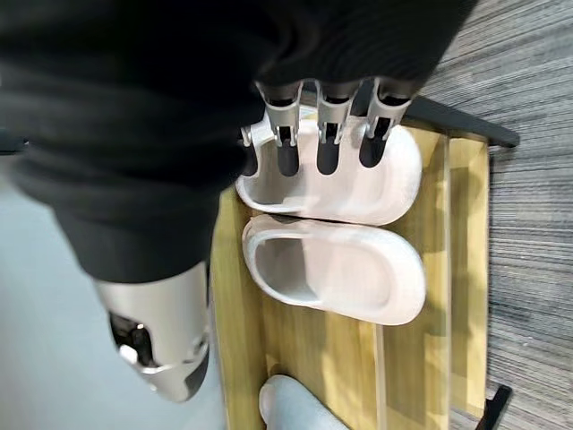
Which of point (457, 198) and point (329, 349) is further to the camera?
point (457, 198)

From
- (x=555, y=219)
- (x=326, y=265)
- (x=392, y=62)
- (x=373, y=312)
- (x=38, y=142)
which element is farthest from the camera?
(x=555, y=219)

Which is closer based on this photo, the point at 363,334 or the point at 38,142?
the point at 38,142

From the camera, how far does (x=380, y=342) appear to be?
294mm

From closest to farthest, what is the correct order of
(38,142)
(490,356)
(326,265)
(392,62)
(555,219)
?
(38,142)
(392,62)
(326,265)
(555,219)
(490,356)

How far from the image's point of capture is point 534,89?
47.9 cm

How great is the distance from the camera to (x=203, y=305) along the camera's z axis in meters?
0.068

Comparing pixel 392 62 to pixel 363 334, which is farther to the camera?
pixel 363 334

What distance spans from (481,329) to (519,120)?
0.383 meters

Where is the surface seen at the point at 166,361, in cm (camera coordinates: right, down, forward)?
(-2.4, 3.0, 6.4)

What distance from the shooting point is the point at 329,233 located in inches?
10.65

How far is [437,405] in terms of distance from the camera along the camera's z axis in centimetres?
40.6

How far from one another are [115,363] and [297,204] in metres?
0.288

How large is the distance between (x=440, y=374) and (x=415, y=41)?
1.534 ft

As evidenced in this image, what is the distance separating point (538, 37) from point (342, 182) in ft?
1.700

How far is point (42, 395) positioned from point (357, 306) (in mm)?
343

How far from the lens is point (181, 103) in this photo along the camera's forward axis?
0.045 metres

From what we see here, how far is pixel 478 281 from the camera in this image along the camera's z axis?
505mm

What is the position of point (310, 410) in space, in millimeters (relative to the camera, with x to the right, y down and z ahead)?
(45, 222, 343)

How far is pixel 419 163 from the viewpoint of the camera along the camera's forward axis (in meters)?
0.208

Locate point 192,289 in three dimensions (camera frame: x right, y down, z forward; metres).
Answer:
(-0.018, 0.013, 0.061)

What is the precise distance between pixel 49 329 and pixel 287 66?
36.4 cm

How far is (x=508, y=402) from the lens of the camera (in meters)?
0.552
